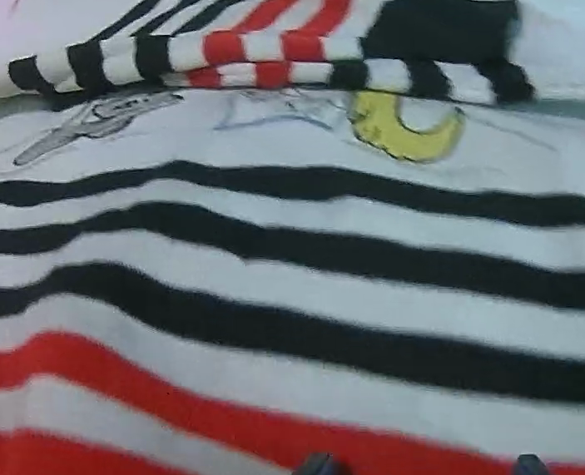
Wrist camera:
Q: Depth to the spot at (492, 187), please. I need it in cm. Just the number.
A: 22.9
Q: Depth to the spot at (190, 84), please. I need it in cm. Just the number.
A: 32.1
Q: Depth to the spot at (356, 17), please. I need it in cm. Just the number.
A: 32.7
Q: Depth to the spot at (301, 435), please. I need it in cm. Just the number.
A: 16.5
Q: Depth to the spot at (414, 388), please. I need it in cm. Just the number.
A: 17.1
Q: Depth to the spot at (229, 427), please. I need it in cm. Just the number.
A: 17.0
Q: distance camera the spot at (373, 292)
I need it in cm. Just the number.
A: 19.9
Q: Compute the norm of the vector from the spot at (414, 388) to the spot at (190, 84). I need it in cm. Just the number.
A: 21.5
